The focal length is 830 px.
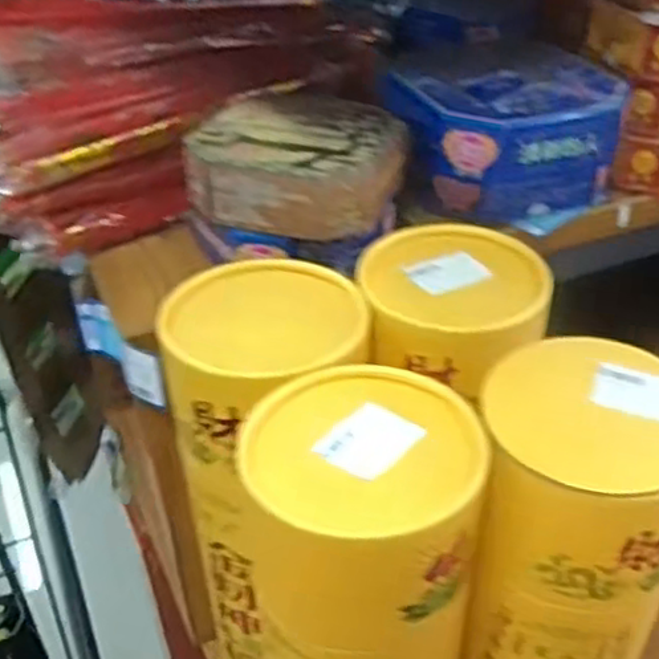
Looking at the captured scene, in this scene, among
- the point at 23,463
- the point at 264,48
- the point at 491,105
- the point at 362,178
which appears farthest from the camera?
the point at 23,463

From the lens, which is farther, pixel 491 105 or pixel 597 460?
pixel 491 105

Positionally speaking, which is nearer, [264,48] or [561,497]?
[561,497]

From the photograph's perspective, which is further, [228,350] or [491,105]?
[491,105]

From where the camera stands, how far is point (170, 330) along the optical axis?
0.407 m

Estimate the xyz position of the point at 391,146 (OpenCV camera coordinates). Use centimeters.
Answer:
(3.6, -10.2, 48.1)

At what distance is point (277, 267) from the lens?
1.407 feet

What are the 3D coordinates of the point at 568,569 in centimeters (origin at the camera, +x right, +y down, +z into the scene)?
(10.0, 10.0, 33.5)

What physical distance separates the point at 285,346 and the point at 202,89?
0.216m

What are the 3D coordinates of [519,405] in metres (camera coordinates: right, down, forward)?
(0.080, 0.032, 0.347)

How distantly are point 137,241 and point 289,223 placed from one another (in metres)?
0.131

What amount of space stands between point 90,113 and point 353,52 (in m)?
0.186

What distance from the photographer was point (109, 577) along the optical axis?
1.498 meters

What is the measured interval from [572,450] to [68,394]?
2.171ft

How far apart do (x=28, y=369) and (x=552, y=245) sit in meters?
0.503

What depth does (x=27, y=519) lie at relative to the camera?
3.380ft

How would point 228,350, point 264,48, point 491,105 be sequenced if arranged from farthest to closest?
point 264,48 → point 491,105 → point 228,350

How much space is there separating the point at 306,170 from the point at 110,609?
1.261 meters

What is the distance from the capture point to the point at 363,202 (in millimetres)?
468

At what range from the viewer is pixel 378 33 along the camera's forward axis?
628 millimetres

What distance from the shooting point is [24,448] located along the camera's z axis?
100.9 centimetres

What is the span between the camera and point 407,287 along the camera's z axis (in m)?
0.432

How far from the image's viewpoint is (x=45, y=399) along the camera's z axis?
2.801ft
